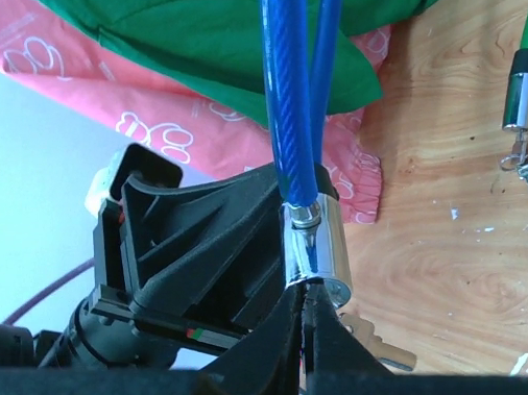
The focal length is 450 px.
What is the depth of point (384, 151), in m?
0.489
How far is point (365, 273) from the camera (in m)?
0.492
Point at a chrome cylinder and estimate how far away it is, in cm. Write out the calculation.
Pixel: (316, 258)
Edge pixels: (285, 253), (346, 249)
Apparent size = √((346 − 285)² + (253 − 249)²) = 61 px
Physical size ≈ 2.1 cm
Depth = focal length × physical size ÷ apparent size = 450 × 2.1 ÷ 61 = 15.5 cm
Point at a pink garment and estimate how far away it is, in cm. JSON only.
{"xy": [19, 36], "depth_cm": 35.3}
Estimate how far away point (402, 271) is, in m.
0.440
